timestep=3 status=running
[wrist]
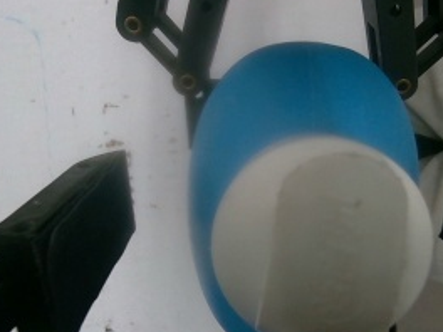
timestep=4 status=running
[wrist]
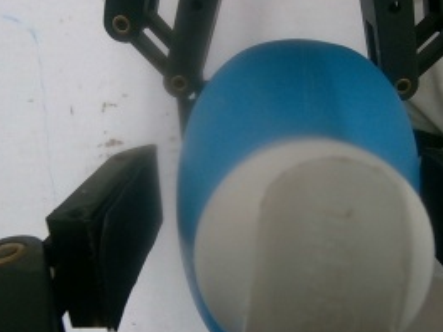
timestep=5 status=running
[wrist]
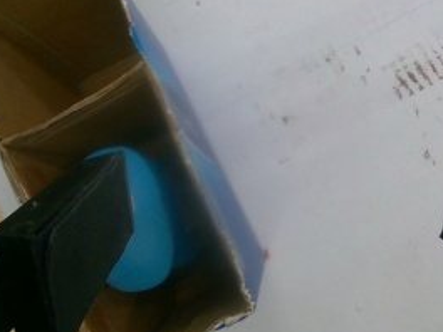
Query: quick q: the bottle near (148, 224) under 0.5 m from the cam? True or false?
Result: true
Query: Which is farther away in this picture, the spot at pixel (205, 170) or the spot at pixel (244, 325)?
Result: the spot at pixel (244, 325)
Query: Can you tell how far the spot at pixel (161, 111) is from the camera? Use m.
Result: 0.205 m
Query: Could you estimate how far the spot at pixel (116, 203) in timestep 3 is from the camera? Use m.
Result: 0.104 m
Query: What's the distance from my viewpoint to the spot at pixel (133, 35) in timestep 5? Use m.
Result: 0.214 m
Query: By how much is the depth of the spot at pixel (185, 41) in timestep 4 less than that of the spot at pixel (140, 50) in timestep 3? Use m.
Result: 0.237 m
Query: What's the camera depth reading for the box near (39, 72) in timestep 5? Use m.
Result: 0.307 m
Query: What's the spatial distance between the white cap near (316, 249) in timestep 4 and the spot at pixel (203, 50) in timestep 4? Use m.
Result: 0.066 m
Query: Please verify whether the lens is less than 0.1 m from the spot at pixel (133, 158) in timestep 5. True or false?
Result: false
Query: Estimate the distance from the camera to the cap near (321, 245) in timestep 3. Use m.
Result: 0.040 m
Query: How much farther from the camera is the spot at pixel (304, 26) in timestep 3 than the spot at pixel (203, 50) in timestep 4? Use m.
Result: 0.215 m
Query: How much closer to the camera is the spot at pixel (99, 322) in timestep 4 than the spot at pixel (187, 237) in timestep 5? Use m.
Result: 0.160 m
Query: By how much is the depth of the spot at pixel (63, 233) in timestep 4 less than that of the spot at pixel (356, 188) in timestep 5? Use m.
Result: 0.268 m
